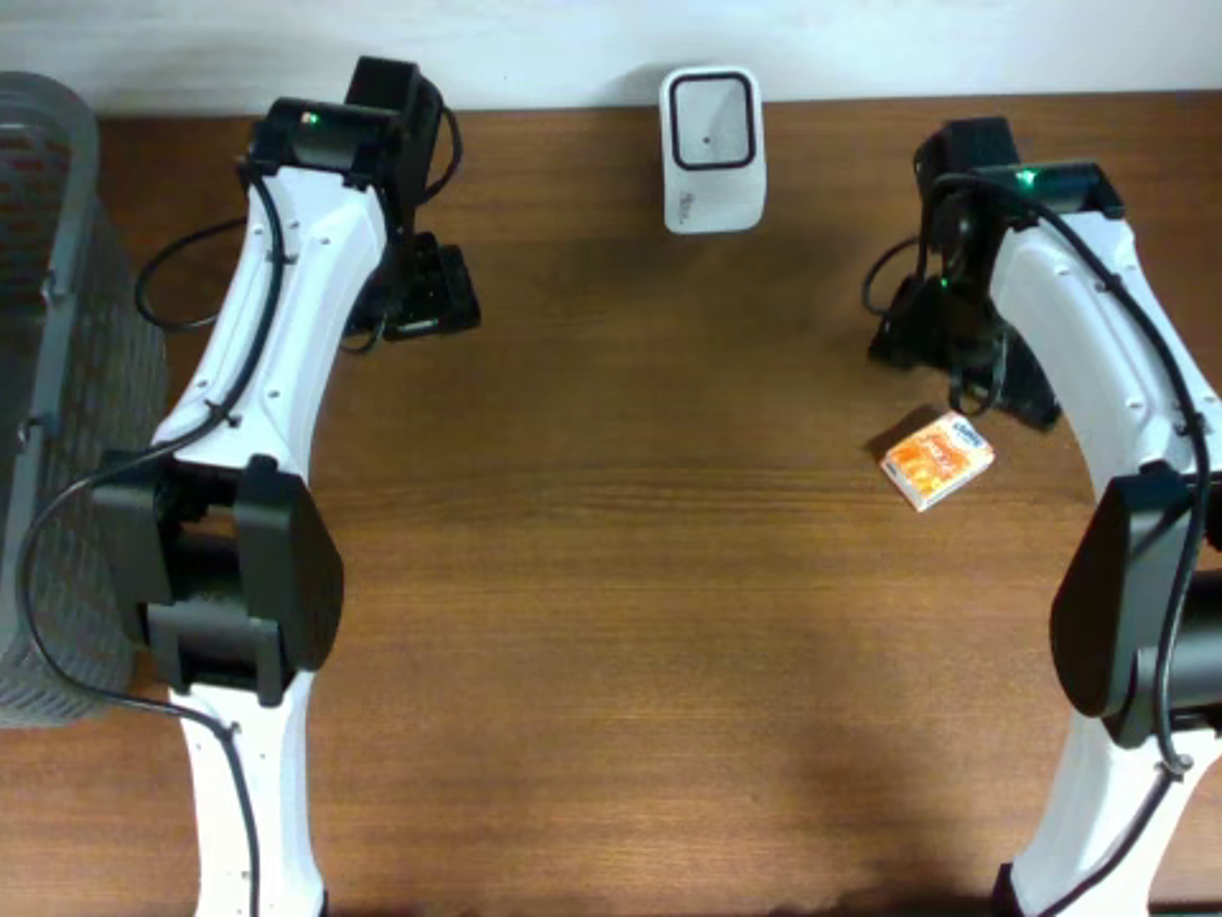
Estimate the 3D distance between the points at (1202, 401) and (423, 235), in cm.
51.0
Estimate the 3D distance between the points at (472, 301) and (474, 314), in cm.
1.0
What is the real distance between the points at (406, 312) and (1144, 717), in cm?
51.6
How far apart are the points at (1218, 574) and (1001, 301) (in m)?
0.183
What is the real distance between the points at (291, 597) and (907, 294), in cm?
51.3
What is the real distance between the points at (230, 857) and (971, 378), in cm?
55.4
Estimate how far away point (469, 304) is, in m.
0.829
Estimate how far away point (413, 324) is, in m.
0.802
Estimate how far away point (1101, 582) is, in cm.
51.5
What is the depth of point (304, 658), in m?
0.560
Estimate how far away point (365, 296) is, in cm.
75.3
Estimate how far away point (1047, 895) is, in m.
0.657
